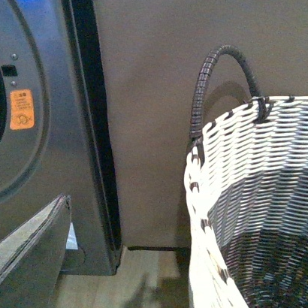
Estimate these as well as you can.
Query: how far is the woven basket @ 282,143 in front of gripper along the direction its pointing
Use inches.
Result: Approximately 10.9 inches
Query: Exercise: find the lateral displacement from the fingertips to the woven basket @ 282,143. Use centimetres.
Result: Right 15.9 centimetres
